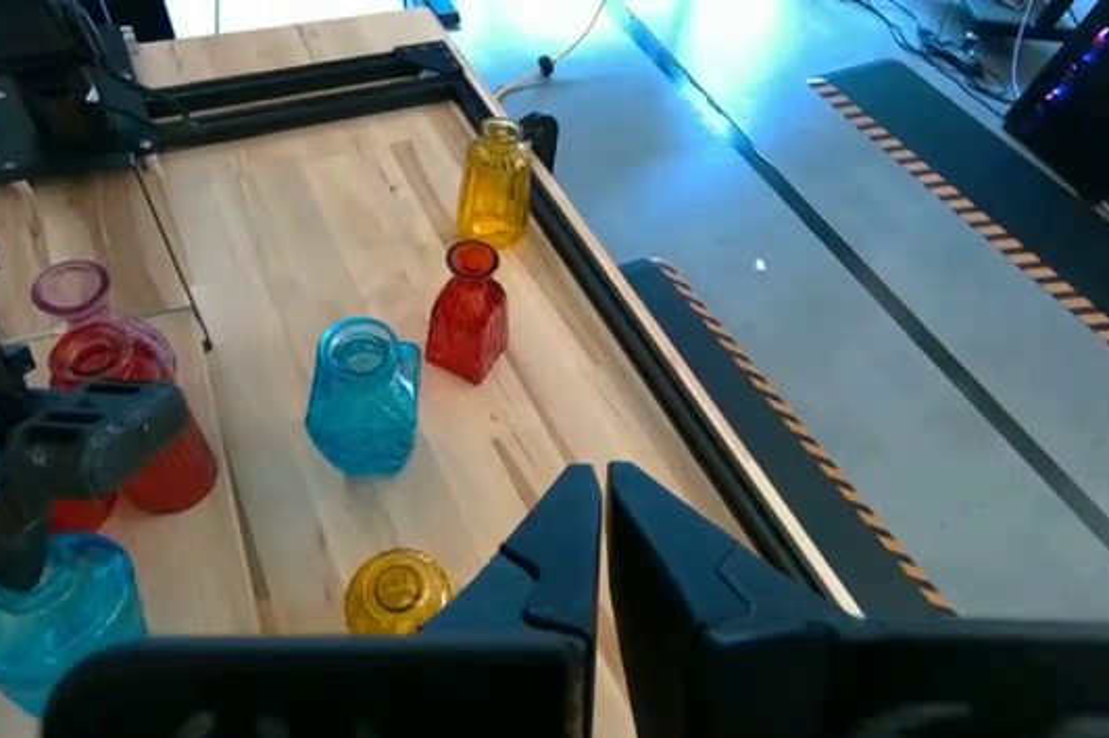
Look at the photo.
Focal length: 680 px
Would shifting the red vase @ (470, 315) to the left, in the camera's view, reduce its clearance from the striped strip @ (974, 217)?
[1] no
[2] yes
Answer: 1
If a torch held at the camera lights two identical objects, which ends up lit more strongly, the red vase or the striped strip?
[1] the striped strip
[2] the red vase
Answer: 2
Scanning the photo from the right edge inward, does the red vase show up later than the striped strip?
[1] no
[2] yes
Answer: 2
If the red vase and the striped strip were lined up directly in front of the lens without changing how far each is from it, which would stay fully visible, the striped strip or the red vase?
[1] the striped strip
[2] the red vase
Answer: 2
